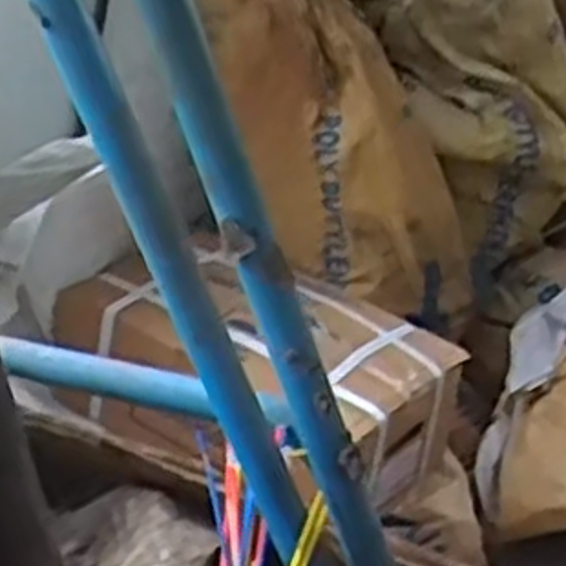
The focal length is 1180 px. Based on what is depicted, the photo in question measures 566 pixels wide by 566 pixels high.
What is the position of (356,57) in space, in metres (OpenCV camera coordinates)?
(0.084, -0.251, 1.350)

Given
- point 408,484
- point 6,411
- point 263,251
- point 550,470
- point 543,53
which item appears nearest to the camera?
point 6,411

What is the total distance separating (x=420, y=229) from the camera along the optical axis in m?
1.382

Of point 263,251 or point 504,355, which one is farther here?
point 504,355

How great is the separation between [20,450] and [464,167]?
109.0 centimetres

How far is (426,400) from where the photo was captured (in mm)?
1172

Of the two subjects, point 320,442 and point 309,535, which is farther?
point 309,535

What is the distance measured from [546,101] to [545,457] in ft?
1.541

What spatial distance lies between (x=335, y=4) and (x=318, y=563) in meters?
0.819

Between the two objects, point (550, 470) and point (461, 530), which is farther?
point (550, 470)

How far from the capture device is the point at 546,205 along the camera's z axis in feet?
5.207

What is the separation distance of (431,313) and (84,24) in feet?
2.867

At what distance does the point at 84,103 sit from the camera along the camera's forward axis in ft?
1.970

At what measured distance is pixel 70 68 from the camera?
1.948 feet

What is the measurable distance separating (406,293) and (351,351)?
8.64 inches

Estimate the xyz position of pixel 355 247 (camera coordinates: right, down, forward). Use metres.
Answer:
(0.084, -0.041, 1.380)

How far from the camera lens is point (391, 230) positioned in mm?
1371

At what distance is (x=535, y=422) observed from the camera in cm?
142.1

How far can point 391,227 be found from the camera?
1371 mm

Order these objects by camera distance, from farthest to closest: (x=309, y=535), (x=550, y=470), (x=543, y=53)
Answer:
(x=543, y=53), (x=550, y=470), (x=309, y=535)

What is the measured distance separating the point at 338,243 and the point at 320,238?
0.023 meters

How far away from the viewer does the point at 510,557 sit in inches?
51.96

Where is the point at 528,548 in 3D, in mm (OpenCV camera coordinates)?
(280, 303, 1312)
